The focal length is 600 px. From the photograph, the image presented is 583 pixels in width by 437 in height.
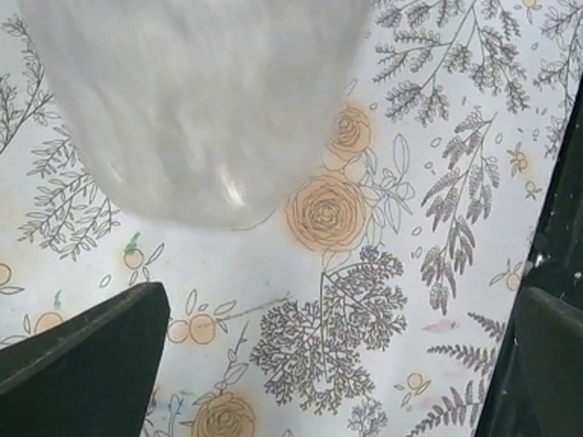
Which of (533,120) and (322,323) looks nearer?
(322,323)

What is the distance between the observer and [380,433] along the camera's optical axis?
269 millimetres

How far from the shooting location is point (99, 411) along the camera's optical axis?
0.11m

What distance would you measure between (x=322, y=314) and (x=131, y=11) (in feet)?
0.53

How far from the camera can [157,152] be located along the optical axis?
0.27m

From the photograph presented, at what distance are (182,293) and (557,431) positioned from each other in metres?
0.18

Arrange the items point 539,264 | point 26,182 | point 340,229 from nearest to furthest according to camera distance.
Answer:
1. point 26,182
2. point 340,229
3. point 539,264

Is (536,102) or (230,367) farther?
(536,102)

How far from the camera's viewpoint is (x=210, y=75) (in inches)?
11.06

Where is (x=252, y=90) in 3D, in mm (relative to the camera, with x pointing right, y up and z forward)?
(-18, 60, 284)

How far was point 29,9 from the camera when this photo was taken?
26.9 cm

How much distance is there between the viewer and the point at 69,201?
0.851ft

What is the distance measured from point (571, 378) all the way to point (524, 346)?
0.090ft

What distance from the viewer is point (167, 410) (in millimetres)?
254

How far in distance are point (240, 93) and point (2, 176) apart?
0.11m

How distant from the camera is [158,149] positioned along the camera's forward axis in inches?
10.65

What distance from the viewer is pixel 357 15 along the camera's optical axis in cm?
30.2

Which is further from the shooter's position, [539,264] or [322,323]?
[539,264]

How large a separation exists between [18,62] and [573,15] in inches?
11.42

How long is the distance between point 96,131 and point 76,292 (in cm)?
6.9

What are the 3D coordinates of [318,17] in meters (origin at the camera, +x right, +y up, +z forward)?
(0.014, 0.100, 0.297)

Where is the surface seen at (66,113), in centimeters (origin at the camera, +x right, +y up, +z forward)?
(-9.6, 4.5, 26.5)

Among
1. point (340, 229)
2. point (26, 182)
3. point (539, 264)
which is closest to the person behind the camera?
point (26, 182)
